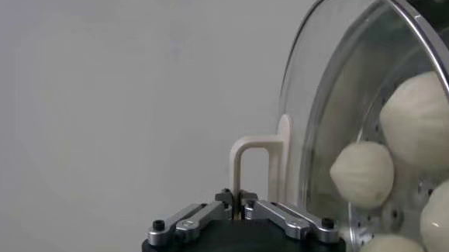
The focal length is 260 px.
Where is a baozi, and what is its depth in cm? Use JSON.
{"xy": [363, 174], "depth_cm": 27.2}
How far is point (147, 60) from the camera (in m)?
0.535
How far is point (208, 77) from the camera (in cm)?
52.6
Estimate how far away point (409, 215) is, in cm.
23.9
